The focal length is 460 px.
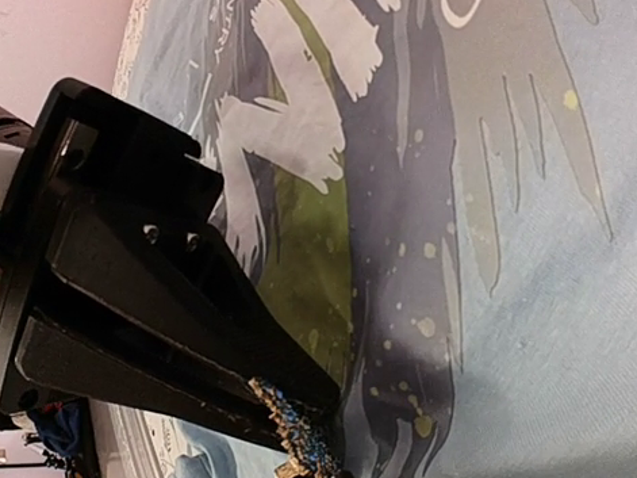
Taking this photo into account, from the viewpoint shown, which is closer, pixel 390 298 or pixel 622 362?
pixel 622 362

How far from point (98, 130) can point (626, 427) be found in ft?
0.468

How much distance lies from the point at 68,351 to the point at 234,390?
0.044m

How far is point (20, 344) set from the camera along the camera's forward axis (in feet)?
0.340

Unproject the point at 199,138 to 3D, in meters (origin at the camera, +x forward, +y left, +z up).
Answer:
(0.240, 0.064, 0.054)

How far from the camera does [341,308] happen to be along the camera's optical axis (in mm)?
128

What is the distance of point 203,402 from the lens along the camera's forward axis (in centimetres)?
10.4

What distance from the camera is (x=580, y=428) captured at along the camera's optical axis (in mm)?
67

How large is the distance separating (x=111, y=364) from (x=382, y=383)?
0.222ft

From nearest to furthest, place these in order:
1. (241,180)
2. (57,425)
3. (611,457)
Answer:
1. (611,457)
2. (241,180)
3. (57,425)

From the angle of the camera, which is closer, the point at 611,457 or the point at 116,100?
the point at 611,457

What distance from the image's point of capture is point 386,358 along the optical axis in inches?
4.37

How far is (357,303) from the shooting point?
0.122 meters

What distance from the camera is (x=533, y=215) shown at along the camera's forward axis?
80mm

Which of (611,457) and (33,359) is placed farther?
(33,359)

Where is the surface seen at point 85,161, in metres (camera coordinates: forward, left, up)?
(0.121, 0.067, 0.023)

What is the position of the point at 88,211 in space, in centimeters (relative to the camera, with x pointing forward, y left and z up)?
(10.3, 5.6, 0.7)

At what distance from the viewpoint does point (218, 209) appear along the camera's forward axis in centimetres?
20.7

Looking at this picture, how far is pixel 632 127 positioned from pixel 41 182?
0.456 ft

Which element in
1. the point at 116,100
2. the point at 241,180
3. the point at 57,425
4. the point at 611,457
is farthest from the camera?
the point at 57,425

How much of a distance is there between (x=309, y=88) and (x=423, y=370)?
0.319 ft

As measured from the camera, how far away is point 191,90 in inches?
10.29

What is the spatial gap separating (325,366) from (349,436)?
22 millimetres
